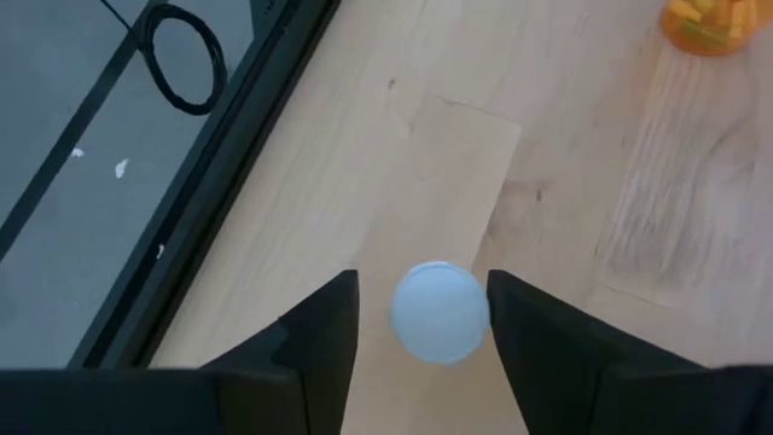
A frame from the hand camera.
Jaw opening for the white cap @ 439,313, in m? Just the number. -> 0.025
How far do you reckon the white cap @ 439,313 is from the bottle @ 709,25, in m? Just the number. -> 0.177
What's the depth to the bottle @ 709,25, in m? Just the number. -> 0.167
